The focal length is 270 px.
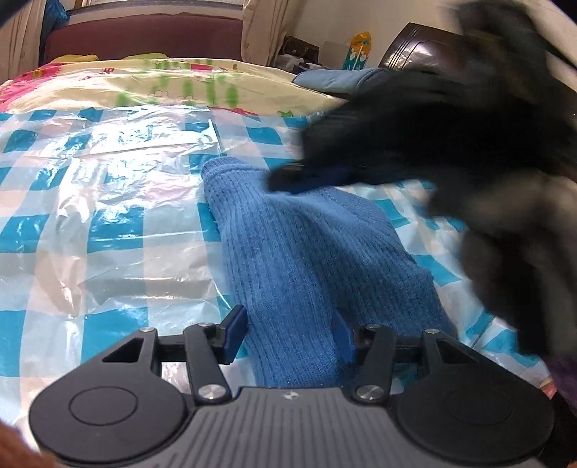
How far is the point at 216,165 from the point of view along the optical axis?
26.7cm

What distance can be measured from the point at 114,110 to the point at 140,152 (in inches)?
7.76

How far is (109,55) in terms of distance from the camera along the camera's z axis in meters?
1.147

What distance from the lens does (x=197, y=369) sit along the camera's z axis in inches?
2.77

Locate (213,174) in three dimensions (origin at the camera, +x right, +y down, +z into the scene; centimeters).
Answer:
(-7.7, -7.6, 25.3)

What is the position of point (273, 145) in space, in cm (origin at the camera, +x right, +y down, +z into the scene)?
(-2.8, -16.7, 40.6)

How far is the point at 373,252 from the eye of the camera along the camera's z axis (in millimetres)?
196

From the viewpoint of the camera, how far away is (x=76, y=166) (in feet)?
0.804

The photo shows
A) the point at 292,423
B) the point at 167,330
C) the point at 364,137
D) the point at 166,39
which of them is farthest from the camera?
the point at 166,39

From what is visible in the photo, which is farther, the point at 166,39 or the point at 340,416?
the point at 166,39

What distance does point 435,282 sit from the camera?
0.831 feet

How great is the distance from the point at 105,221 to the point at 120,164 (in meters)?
0.113

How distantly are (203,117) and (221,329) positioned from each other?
418 mm

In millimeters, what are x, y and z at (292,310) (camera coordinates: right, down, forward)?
(1, 35, 155)

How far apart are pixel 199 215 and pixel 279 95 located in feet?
1.419

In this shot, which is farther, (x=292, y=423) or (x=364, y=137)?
(x=364, y=137)

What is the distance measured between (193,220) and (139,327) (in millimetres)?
117

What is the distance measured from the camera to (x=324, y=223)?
0.204 meters

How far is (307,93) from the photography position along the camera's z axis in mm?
549

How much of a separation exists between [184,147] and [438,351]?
0.370m

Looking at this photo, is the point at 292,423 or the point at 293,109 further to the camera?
the point at 293,109

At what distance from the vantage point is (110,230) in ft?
0.665

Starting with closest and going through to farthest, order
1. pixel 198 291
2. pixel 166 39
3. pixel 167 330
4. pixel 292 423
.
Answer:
pixel 292 423
pixel 167 330
pixel 198 291
pixel 166 39
